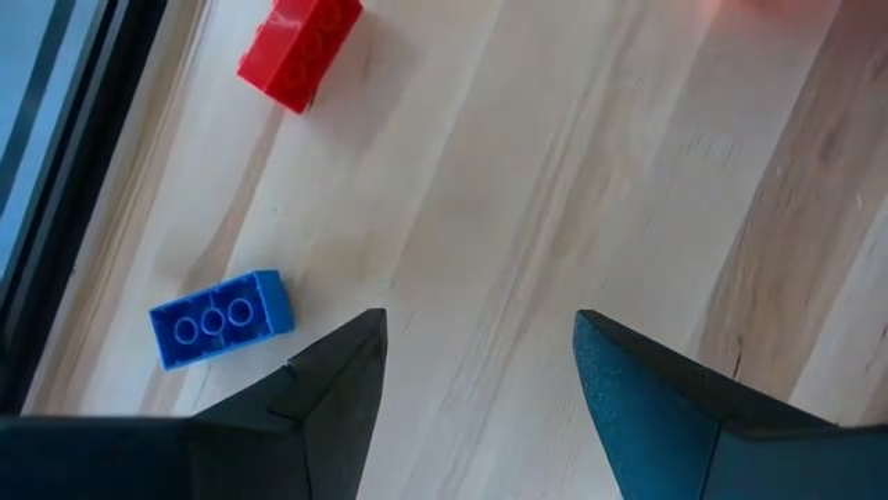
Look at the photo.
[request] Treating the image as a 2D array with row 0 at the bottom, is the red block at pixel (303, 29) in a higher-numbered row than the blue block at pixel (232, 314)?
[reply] yes
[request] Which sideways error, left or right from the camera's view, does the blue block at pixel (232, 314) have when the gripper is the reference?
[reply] left
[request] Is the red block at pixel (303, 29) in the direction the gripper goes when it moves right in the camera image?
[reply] no
